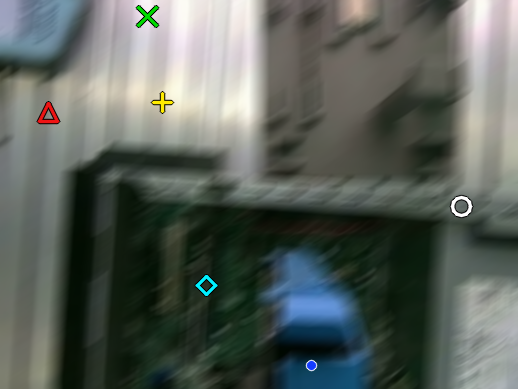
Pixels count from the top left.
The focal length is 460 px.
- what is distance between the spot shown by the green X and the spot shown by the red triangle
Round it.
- Around 15 cm, point to point.
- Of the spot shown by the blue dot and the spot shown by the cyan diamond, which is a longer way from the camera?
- My answer is the spot shown by the cyan diamond.
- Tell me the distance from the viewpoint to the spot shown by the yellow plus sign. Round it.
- About 49 cm.
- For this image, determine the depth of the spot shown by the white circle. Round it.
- 31 cm from the camera.
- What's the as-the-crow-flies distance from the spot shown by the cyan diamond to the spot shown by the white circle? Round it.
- Just about 22 cm.
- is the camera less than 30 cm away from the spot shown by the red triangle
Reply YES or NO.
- NO
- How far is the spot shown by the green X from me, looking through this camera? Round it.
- It's roughly 49 cm from the lens.
